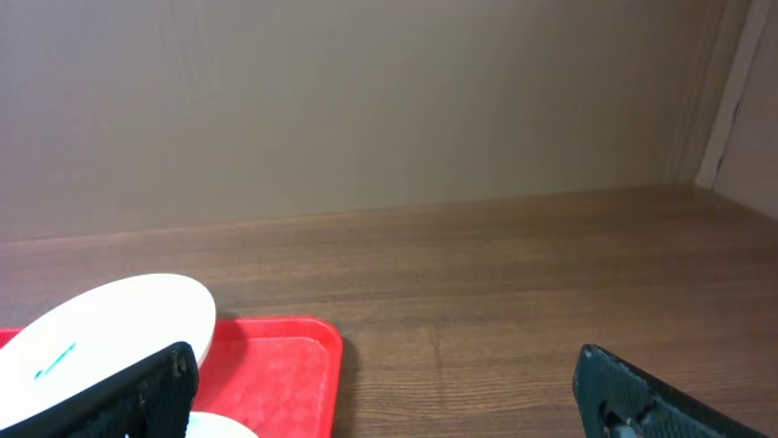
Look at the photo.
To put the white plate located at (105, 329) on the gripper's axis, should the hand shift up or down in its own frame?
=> down
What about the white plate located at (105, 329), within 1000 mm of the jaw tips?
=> yep
